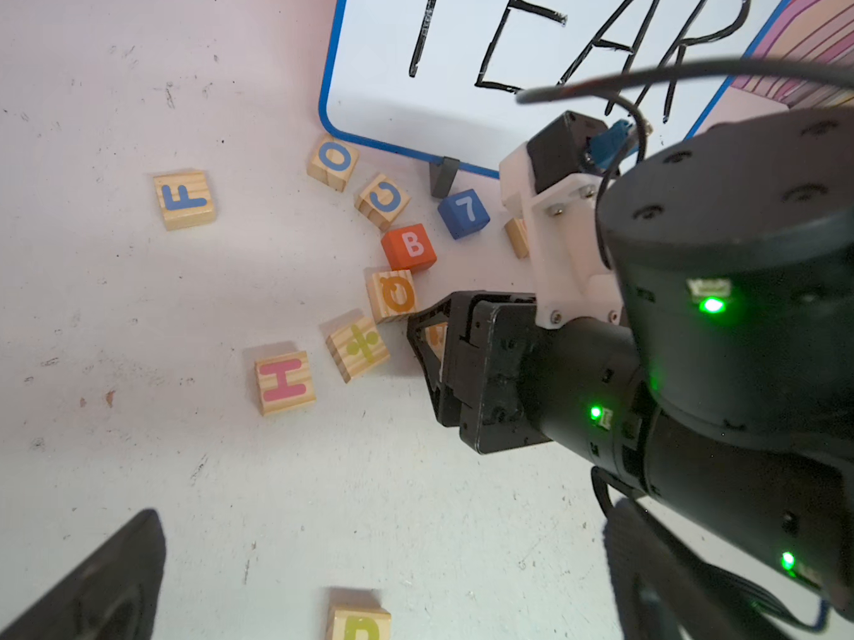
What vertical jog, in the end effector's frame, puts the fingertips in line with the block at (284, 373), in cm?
5.8 centimetres down

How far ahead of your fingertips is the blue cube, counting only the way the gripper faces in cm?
25.2 centimetres

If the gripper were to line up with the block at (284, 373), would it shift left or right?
left

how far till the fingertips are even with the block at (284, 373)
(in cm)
13.4 centimetres

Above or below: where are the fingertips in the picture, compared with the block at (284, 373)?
below

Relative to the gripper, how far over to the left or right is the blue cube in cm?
7.5 centimetres right

